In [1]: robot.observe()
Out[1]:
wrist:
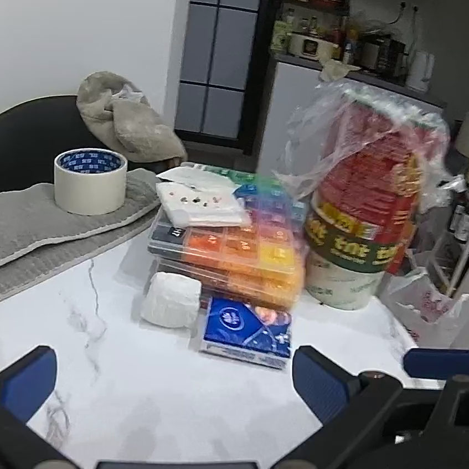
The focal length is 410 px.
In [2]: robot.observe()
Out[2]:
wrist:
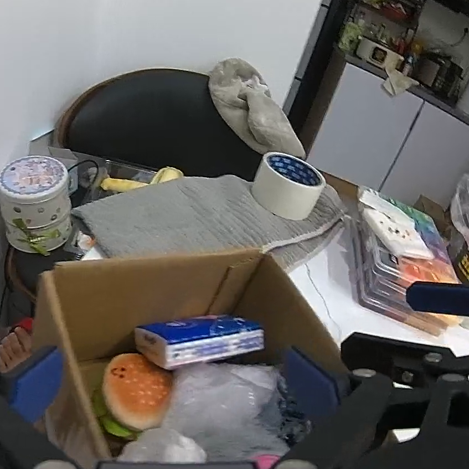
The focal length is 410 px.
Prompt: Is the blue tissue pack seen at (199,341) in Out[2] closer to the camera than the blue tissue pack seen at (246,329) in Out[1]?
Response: Yep

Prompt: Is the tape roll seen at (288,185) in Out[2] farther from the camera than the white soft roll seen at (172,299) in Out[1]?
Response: Yep

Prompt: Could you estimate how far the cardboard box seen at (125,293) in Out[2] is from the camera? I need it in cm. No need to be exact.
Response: 25

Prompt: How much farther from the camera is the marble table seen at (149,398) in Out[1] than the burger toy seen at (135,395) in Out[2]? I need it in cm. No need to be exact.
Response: 5

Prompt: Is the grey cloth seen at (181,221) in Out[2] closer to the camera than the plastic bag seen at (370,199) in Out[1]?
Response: Nope

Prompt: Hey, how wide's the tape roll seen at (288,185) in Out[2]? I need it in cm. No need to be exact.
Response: 8

